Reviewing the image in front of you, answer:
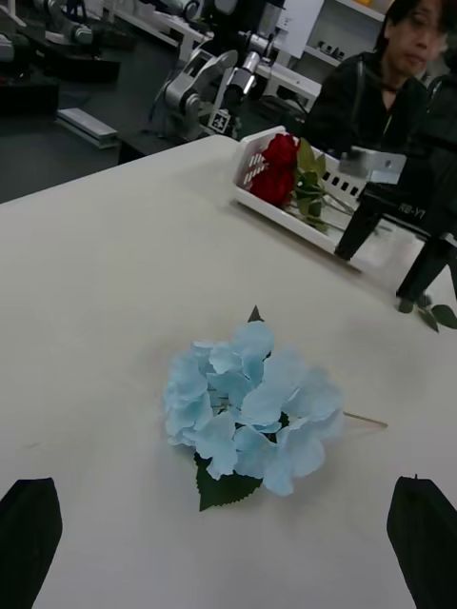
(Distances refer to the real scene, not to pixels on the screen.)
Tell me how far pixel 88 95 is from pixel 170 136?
125.6 centimetres

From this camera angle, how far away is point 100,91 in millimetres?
3314

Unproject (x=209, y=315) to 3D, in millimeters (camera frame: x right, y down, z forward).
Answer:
(-22, 14, 488)

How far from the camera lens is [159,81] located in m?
4.233

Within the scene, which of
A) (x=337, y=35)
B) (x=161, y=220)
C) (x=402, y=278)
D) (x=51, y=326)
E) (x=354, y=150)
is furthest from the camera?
(x=337, y=35)

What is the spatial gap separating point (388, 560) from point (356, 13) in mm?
5613

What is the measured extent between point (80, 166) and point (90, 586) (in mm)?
2397

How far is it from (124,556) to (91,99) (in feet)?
11.728

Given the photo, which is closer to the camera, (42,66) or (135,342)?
(135,342)

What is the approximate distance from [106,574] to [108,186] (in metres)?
0.560

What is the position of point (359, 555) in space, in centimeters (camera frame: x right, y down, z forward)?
(11.7, 22.0, 32.4)

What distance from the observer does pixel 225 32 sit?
1981 millimetres

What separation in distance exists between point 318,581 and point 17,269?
1.413ft

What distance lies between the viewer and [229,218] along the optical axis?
71.1 cm

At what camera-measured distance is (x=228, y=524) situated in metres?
0.305

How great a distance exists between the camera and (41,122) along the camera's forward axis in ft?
8.193

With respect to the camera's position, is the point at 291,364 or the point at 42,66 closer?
the point at 291,364

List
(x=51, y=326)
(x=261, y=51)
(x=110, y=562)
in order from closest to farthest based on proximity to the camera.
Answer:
(x=110, y=562)
(x=51, y=326)
(x=261, y=51)

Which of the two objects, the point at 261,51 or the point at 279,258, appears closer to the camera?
the point at 279,258

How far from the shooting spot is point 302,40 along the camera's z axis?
2552 mm

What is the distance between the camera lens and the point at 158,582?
260mm

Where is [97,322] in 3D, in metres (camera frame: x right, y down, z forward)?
(-0.143, 0.019, 0.414)

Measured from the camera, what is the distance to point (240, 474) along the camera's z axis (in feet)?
1.042
